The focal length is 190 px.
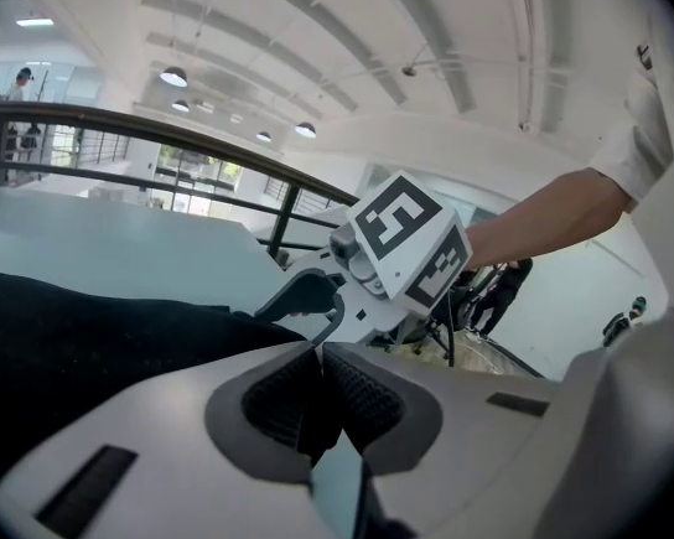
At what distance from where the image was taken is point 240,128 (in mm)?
5116

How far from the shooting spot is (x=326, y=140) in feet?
16.716

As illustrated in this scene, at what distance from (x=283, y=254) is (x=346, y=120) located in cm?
468.2

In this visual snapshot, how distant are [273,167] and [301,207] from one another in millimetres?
5462

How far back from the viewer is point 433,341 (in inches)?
80.44

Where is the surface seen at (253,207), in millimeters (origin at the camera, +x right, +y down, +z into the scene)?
(-423, -312, 855)

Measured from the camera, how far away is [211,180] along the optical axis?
6037 mm

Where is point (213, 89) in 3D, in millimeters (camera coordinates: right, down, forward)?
(-3854, -5712, 3593)

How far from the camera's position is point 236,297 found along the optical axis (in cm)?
28.1

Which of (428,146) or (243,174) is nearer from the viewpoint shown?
(428,146)

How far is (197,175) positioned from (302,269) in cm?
849.3

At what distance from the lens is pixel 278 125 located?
5693 mm

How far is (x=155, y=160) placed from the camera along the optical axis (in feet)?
13.919

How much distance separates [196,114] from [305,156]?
418.7 cm

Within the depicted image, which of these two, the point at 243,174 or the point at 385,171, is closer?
the point at 385,171

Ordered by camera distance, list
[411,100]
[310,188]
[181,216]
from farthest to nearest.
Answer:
[411,100] → [310,188] → [181,216]

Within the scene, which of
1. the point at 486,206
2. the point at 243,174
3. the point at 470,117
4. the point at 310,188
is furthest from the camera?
the point at 243,174

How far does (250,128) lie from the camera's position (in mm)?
5289

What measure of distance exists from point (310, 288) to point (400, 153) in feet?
15.172

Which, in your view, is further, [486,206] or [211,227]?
[486,206]

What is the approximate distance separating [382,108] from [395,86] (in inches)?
35.62

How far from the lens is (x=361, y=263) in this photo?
16.0 cm

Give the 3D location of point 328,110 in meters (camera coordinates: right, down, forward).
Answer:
(-0.146, -4.796, 4.511)
